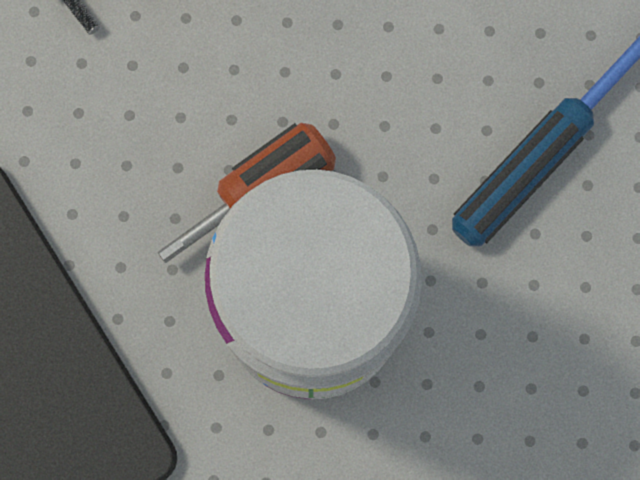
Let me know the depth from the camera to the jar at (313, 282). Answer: ~20.3 inches
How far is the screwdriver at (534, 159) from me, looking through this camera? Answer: ~25.4 inches
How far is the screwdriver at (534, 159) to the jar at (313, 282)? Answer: ~6.3 inches
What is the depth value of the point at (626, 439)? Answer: ~25.5 inches
